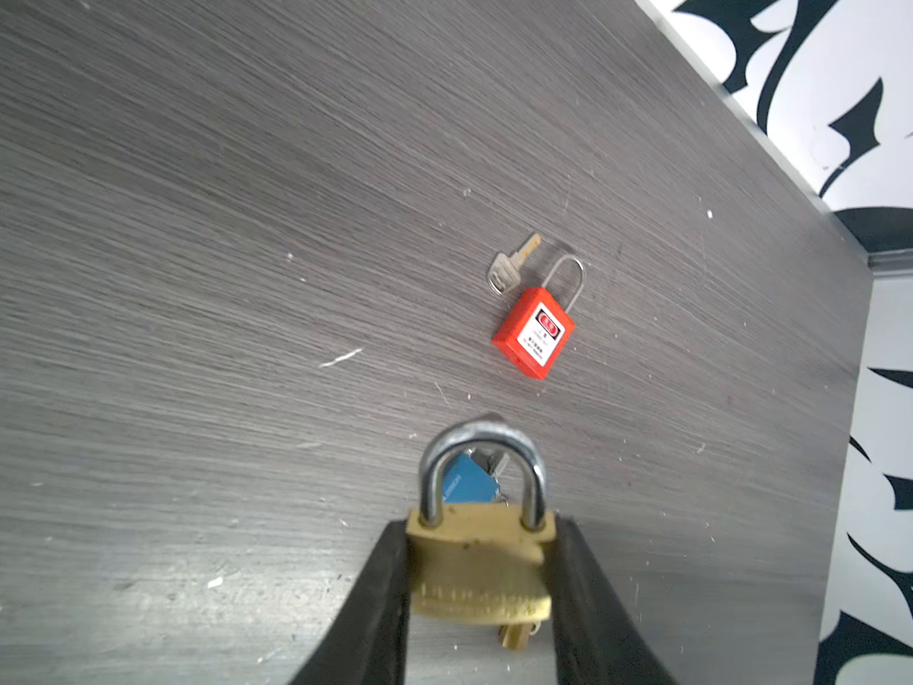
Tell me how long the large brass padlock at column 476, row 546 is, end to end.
0.048 m.

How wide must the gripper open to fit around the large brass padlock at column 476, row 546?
0.034 m.

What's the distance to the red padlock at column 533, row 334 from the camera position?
0.252 m.

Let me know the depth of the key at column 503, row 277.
0.262 m.

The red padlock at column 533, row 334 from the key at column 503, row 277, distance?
0.042 m.

